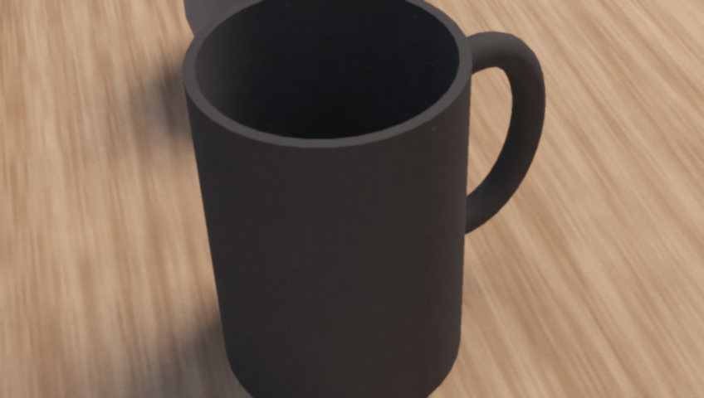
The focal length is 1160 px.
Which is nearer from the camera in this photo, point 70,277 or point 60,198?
point 70,277

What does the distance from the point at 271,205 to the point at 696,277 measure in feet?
0.513

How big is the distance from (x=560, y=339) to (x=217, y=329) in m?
0.103

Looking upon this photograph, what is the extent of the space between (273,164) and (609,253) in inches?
5.87

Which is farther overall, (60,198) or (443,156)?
(60,198)

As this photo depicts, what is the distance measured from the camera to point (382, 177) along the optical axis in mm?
266

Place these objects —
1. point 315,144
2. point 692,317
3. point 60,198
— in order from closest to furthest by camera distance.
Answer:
point 315,144 < point 692,317 < point 60,198

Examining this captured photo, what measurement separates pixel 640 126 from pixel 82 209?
0.656 feet

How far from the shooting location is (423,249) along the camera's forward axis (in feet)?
0.950

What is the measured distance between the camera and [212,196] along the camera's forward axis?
288 millimetres

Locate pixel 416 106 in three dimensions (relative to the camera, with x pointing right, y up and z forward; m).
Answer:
(0.018, 0.026, 0.322)

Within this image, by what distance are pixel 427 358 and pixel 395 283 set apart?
37 mm

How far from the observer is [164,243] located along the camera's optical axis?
15.02 inches

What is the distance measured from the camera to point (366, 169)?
0.263 metres

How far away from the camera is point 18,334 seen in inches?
13.90

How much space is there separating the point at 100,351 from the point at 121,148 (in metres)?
0.097

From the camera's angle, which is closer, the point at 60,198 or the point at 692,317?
the point at 692,317

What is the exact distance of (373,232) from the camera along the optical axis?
27.7cm

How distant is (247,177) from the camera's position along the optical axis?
270 mm

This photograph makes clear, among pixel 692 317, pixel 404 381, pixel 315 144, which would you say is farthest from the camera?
pixel 692 317

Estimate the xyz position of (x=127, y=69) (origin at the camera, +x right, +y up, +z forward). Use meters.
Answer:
(-0.089, 0.051, 0.458)

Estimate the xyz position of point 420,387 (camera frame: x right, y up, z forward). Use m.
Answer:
(0.019, -0.053, 0.324)

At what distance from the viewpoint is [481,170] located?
0.404 m
